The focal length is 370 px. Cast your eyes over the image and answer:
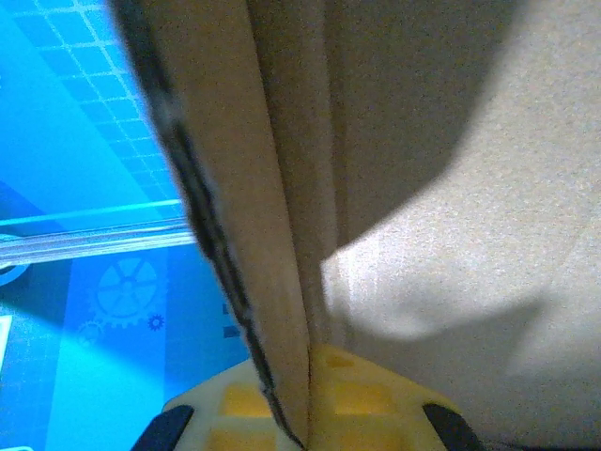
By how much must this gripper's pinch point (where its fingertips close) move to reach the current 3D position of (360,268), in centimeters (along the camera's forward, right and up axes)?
(2.1, 1.7, 2.3)

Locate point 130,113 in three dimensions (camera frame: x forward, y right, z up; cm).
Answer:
(47.5, -22.4, 15.1)

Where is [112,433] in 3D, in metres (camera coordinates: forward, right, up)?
(0.598, -0.312, -0.336)

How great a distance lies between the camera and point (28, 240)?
2.345 feet

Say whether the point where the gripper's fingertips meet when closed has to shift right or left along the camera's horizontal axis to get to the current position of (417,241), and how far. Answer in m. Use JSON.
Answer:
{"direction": "right", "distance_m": 0.033}

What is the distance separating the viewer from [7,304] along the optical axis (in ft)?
2.265

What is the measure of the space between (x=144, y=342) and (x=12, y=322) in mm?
256

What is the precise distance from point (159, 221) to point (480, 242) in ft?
2.295

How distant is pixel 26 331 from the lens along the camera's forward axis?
2.198 feet

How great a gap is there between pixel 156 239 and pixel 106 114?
0.304m

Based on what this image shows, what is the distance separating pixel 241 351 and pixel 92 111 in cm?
44.3

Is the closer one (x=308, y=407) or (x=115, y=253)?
(x=308, y=407)

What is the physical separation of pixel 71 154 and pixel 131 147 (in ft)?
0.288

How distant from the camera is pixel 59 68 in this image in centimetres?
40.6

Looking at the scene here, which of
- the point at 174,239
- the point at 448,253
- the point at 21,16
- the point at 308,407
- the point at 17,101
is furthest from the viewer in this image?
the point at 174,239

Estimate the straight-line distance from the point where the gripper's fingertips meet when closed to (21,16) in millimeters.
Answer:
447

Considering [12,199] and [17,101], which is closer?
[17,101]

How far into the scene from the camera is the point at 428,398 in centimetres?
6.5

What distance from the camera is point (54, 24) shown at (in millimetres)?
363

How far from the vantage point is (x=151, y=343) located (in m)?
0.659

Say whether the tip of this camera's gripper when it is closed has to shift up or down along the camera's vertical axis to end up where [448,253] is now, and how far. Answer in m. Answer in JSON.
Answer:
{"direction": "up", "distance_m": 0.027}

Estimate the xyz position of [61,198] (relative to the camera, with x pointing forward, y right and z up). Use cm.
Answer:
(62.3, -41.1, 5.2)

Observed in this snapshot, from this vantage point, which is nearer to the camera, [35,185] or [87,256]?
[35,185]

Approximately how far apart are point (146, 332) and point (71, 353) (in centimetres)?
13.5

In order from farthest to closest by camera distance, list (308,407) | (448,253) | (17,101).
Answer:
1. (17,101)
2. (448,253)
3. (308,407)

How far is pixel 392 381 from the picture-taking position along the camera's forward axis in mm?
71

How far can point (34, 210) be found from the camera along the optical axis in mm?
645
